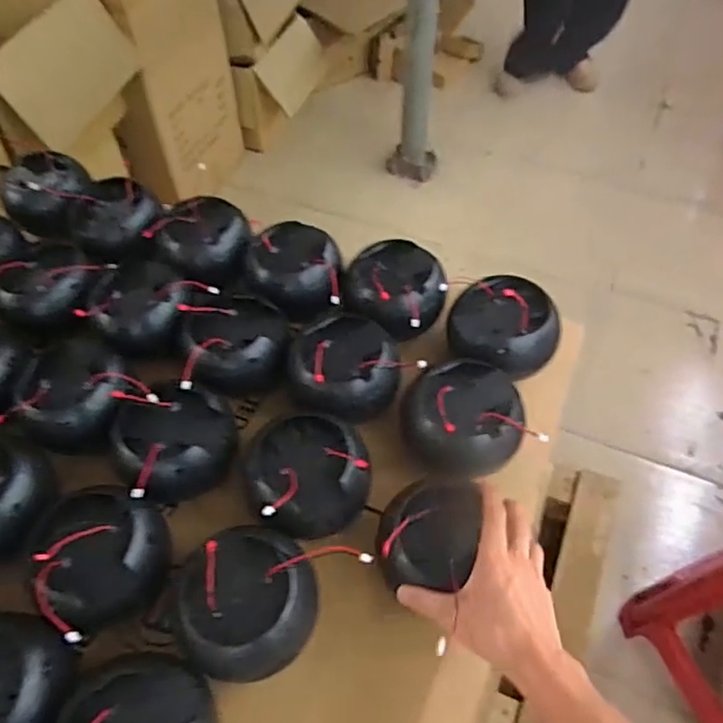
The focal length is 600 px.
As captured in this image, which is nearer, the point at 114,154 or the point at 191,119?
the point at 114,154

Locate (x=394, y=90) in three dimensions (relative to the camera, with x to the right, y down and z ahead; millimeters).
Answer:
(114, -941, 2118)

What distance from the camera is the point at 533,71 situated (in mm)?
2221

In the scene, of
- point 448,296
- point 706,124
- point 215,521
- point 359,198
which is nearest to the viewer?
point 215,521

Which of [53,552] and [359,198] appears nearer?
[53,552]

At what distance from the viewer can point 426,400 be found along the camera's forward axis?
0.63m

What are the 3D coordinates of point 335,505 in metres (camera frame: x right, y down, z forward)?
(-0.025, 0.141, 0.587)

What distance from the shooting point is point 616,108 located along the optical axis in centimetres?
221.0

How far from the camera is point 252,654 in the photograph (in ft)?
1.69

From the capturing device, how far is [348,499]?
594mm

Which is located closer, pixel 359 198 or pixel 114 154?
pixel 114 154

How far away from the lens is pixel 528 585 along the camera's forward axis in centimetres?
48.8

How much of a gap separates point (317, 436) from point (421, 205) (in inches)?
56.56

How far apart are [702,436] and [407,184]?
1128 mm

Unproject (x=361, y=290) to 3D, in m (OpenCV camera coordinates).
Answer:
(-0.001, -0.086, 0.738)

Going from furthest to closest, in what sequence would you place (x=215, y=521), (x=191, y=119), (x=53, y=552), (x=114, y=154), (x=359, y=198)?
(x=359, y=198) > (x=191, y=119) > (x=114, y=154) > (x=215, y=521) > (x=53, y=552)

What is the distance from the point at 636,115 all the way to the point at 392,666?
2229 mm

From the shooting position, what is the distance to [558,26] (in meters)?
2.11

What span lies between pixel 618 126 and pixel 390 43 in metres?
0.87

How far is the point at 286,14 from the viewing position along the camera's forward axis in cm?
191.7

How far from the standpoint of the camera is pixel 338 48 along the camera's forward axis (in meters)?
2.13

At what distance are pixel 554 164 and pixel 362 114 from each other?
0.67 m

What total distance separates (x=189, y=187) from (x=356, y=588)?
149.3 centimetres
